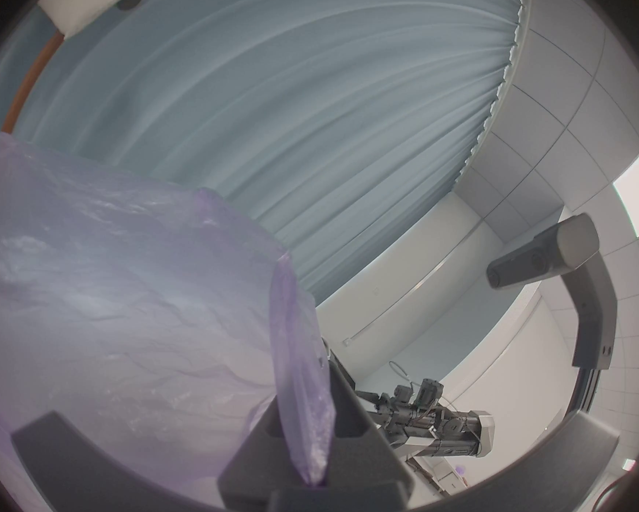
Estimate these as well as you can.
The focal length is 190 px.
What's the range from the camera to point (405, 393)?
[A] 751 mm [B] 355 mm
[B] 355 mm
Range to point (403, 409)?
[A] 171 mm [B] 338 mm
[B] 338 mm
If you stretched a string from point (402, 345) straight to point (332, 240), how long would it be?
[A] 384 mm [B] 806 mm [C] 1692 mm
[C] 1692 mm
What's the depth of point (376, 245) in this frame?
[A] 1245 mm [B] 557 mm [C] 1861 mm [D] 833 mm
[C] 1861 mm
